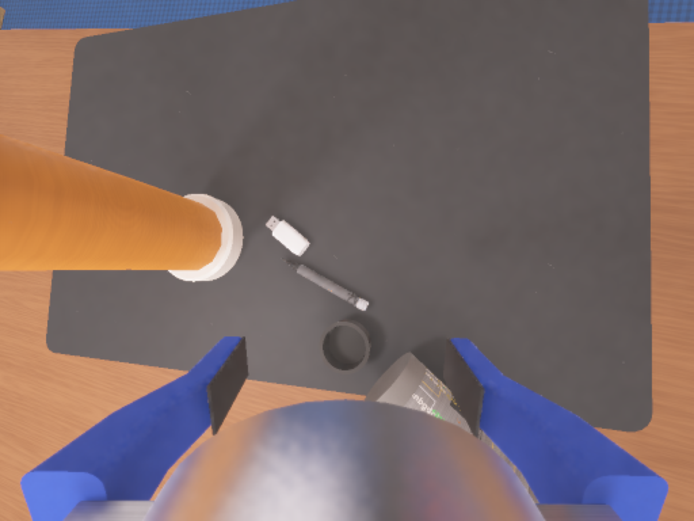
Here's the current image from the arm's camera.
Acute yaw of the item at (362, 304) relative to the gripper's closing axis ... 28°
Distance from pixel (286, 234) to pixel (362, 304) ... 0.10 m
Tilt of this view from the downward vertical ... 13°
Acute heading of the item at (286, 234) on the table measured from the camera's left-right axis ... 39°
